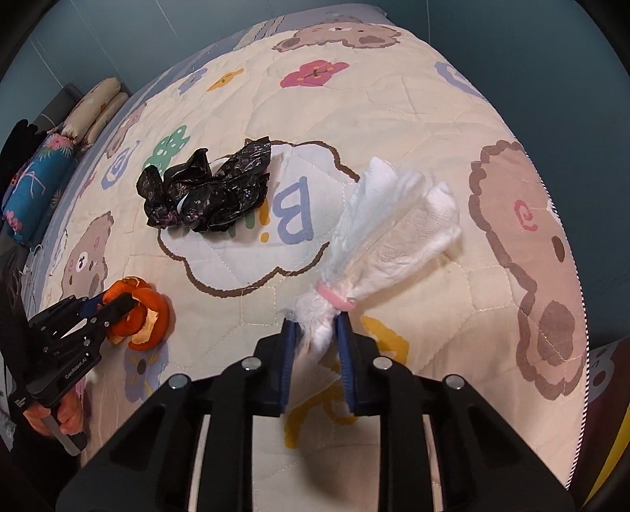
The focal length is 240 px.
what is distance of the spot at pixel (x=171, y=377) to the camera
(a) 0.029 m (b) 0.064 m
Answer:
b
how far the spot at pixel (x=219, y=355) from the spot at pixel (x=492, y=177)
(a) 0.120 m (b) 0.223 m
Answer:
b
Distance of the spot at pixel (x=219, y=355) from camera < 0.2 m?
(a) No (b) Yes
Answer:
b
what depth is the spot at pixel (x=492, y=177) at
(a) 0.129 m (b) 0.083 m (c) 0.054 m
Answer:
a
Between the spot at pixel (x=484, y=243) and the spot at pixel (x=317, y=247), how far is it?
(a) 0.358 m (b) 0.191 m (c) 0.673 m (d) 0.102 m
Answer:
d
